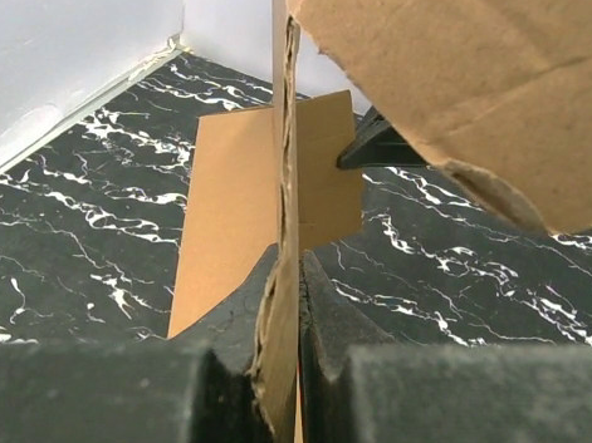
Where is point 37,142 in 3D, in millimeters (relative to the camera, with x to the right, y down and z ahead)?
(-315, -96, 592)

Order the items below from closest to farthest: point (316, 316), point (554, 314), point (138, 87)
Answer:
point (316, 316)
point (554, 314)
point (138, 87)

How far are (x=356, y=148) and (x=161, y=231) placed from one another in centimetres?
23.3

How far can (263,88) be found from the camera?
77.2 cm

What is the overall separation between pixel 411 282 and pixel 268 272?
432 mm

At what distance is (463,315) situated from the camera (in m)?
0.509

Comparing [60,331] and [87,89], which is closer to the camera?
[60,331]

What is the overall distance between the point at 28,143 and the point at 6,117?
1.48 inches

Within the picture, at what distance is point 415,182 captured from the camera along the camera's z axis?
0.658 metres

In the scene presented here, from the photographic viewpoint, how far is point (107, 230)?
0.512m

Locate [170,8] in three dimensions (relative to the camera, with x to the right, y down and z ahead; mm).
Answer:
(-209, -355, 800)

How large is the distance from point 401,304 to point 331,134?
20.0 cm

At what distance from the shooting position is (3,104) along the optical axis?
0.553 m

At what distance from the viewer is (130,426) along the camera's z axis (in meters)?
0.031

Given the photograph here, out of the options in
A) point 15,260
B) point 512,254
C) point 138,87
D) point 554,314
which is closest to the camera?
point 15,260

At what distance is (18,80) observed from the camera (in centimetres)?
56.3

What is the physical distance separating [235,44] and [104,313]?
1.812 feet

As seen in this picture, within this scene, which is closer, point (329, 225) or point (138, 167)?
point (329, 225)

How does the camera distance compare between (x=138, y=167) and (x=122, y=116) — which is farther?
(x=122, y=116)

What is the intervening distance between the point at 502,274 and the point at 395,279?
13.4cm

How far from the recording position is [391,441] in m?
0.030

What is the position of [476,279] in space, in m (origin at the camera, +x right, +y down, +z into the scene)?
(0.201, 0.064, 0.549)

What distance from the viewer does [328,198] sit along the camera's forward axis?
435mm
